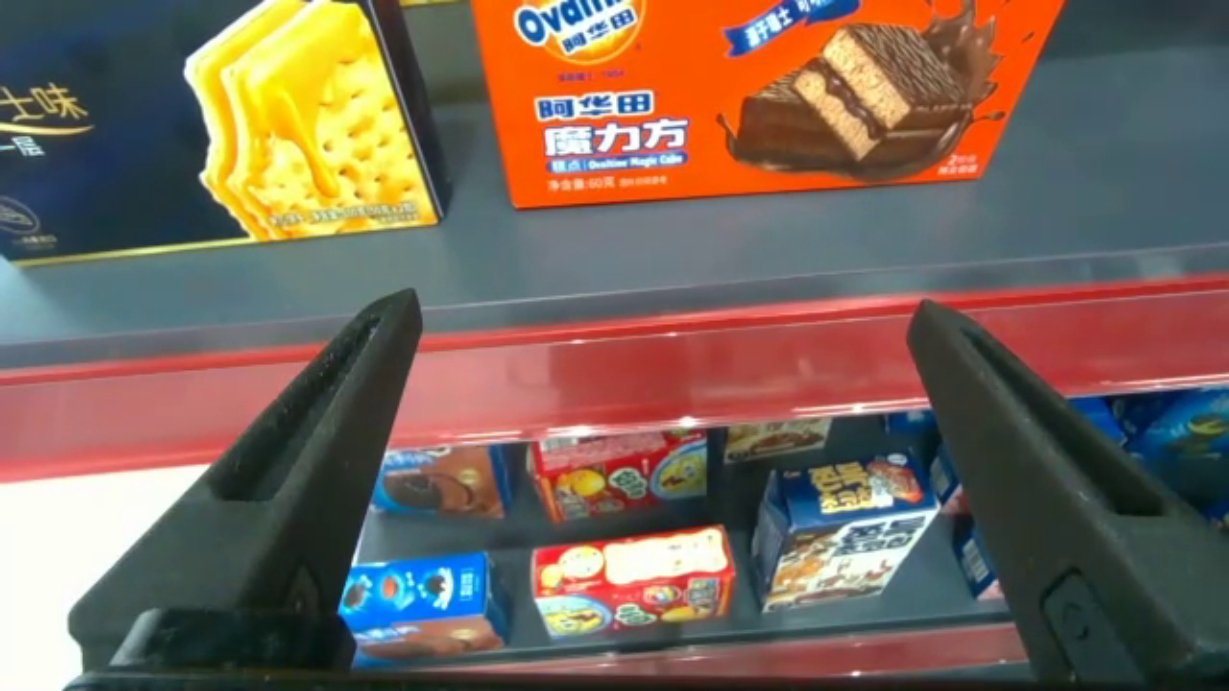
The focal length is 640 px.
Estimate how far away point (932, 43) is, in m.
0.191
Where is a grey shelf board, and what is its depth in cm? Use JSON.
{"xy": [1089, 210], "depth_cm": 21.9}
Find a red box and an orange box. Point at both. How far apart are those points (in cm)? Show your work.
Red box: pixel (646, 578), depth ~ 43.9 cm
Orange box: pixel (667, 98), depth ~ 19.9 cm
Offset in the image plane ~ 23.7 cm
Depth offset = 43.9 - 19.9 = 24.0 cm
Straight-line distance = sqrt(offset in the image plane**2 + depth offset**2) = sqrt(23.7**2 + 24.0**2) = 33.7 cm
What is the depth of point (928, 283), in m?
0.201
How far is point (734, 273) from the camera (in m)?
0.202
